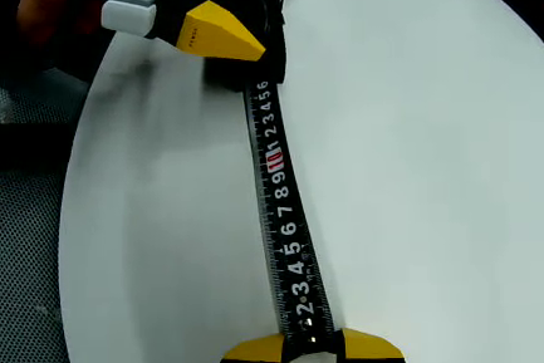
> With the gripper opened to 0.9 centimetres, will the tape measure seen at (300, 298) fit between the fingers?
No
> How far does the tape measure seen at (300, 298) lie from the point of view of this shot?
11.4 centimetres
